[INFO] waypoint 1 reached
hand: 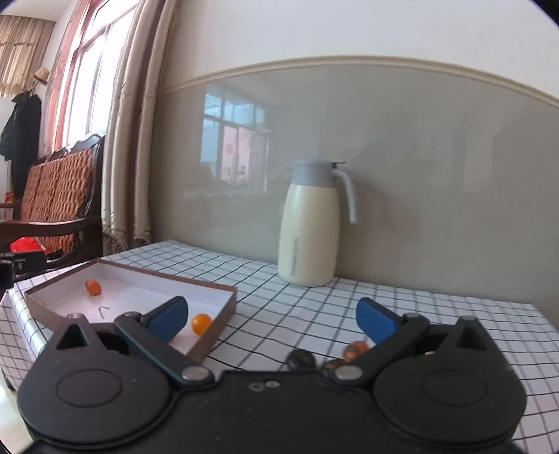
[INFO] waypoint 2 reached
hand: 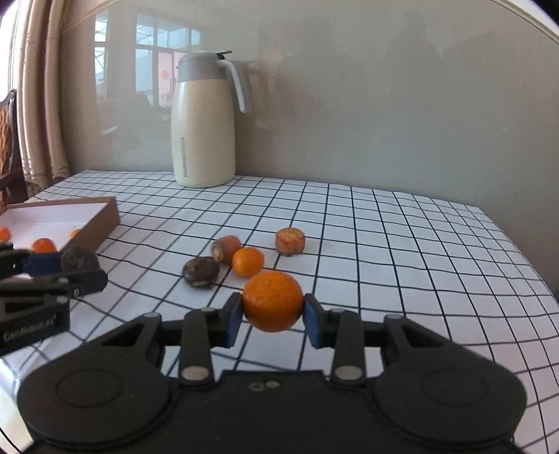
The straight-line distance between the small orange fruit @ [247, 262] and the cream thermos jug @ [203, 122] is twelve inches.
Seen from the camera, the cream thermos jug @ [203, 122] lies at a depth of seventeen inches.
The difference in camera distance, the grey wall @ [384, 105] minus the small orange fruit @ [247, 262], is seven inches.
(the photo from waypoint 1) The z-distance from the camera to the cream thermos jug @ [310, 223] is twenty-one inches.
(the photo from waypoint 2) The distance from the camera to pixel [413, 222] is fifteen inches.
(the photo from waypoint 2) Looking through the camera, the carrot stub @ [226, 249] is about eleven inches away.
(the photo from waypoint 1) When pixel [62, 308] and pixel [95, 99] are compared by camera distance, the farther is pixel [95, 99].
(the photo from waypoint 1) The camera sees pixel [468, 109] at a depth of seventeen inches.
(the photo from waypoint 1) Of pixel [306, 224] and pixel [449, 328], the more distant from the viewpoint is pixel [306, 224].
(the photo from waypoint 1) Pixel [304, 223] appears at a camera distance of twenty-one inches.
